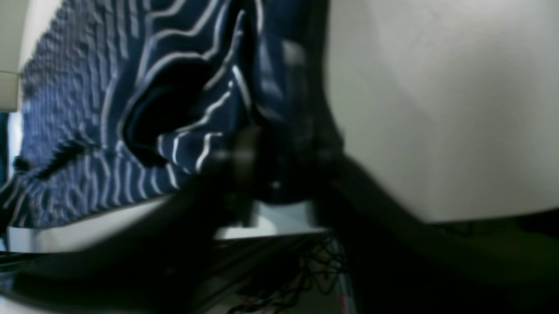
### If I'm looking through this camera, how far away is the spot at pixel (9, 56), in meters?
approx. 0.549 m

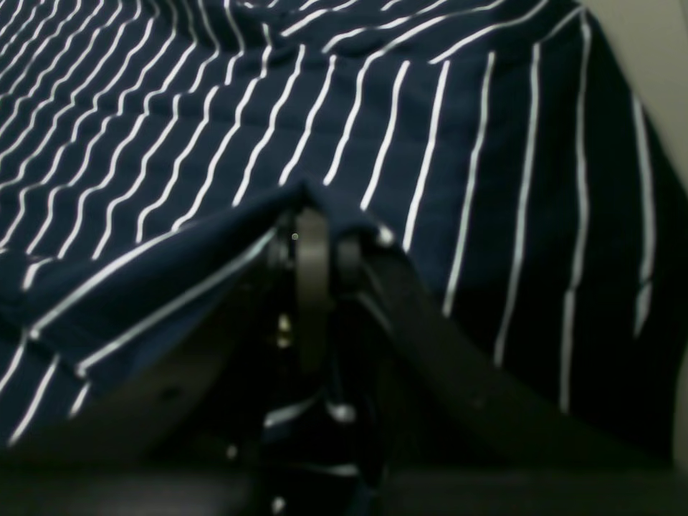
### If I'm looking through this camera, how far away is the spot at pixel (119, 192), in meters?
approx. 0.255 m

